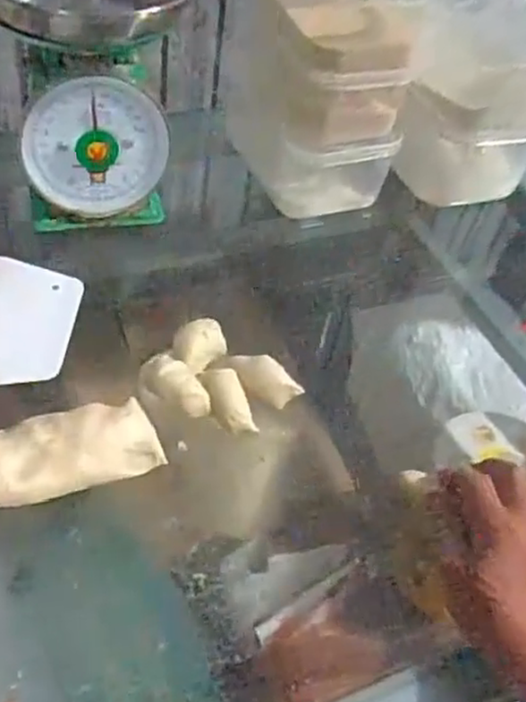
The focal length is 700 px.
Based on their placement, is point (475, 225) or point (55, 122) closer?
point (55, 122)

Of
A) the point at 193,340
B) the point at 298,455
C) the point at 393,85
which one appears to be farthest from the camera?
the point at 298,455

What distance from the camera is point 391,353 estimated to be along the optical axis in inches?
47.17

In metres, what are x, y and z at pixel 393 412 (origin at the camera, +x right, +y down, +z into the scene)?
(0.221, 0.105, 1.201)

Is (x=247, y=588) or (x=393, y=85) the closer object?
(x=393, y=85)

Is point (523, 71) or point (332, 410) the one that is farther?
point (332, 410)

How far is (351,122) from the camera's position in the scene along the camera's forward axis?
686 millimetres

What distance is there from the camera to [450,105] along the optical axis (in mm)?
738

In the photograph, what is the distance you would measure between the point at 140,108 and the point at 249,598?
0.674 metres

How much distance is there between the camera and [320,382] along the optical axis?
129.8 centimetres

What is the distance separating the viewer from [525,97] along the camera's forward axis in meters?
0.730

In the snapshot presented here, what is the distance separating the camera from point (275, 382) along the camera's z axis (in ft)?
1.861

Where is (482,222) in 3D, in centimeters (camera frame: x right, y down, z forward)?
(32.3, -19.0, 104.2)

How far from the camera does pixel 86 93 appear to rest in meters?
0.620

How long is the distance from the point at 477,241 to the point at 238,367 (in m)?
0.605

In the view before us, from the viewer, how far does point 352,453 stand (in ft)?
4.138

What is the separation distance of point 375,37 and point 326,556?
0.708 meters

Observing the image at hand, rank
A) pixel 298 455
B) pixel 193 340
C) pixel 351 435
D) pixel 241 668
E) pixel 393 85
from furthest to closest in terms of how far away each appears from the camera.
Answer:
pixel 351 435 → pixel 298 455 → pixel 241 668 → pixel 393 85 → pixel 193 340

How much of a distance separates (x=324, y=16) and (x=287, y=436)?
645mm

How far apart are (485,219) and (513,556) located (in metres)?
0.691

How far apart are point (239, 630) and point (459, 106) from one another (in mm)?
724

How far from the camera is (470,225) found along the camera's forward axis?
1050 millimetres

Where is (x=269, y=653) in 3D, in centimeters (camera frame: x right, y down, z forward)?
(0.9, 41.4, 96.6)
